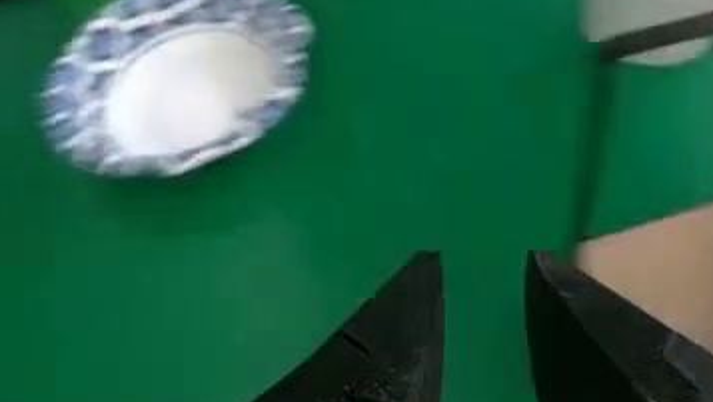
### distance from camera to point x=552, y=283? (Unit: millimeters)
~90 mm

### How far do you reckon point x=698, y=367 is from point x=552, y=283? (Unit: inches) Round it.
~1 in

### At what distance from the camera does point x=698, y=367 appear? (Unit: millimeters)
~65 mm

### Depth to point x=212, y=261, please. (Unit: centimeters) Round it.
~43 cm

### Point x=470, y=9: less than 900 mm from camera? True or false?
True

